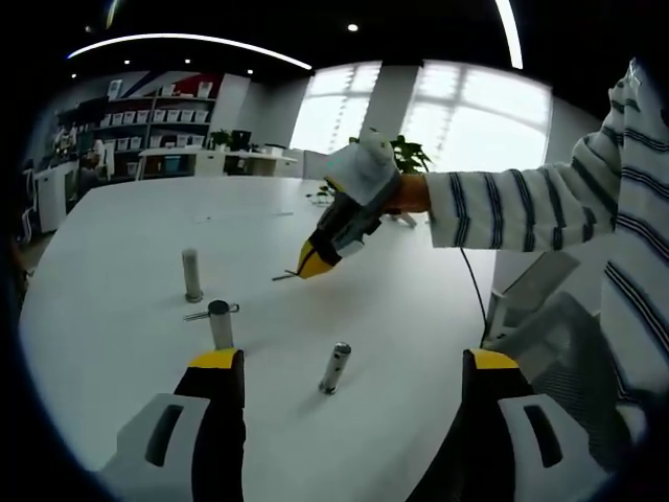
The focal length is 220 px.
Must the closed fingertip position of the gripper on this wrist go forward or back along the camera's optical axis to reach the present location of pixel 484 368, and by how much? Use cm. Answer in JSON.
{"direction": "back", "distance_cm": 3.7}

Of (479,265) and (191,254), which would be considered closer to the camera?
(191,254)

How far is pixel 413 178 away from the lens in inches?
10.09

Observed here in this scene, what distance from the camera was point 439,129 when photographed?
7.121 ft

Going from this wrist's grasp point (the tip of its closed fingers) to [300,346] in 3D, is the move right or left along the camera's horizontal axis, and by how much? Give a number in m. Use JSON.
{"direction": "left", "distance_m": 0.057}

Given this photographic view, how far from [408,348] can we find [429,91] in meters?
3.026

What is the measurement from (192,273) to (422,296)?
0.380 meters

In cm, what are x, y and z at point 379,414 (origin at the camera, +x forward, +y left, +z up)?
(17.1, -3.0, -15.3)

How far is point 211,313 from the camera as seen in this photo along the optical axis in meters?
0.147

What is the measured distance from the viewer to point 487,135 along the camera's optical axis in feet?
5.990

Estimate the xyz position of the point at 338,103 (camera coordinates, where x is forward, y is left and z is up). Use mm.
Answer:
(3094, 185, 2587)

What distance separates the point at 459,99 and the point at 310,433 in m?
2.996

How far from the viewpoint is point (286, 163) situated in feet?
10.104

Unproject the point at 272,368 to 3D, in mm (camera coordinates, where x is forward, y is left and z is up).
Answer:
(189, 76, -112)

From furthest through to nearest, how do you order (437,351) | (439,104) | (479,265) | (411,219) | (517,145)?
1. (439,104)
2. (517,145)
3. (411,219)
4. (479,265)
5. (437,351)

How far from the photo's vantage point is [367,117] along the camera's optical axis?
2.689m

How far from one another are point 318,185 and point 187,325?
1.143m

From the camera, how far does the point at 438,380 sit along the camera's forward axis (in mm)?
223

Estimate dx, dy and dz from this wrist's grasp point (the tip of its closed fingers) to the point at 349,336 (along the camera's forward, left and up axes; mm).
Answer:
(148, 3, -42)

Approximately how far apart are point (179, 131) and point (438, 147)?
4.966 metres

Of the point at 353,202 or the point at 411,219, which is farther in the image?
the point at 411,219

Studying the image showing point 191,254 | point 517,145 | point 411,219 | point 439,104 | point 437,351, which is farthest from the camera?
point 439,104

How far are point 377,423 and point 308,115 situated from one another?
4491 mm

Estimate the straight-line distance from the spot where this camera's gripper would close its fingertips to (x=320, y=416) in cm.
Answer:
9.8

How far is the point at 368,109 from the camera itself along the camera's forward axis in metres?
2.648

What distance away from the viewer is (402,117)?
2363 millimetres

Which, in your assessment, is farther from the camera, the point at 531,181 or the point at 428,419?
the point at 531,181
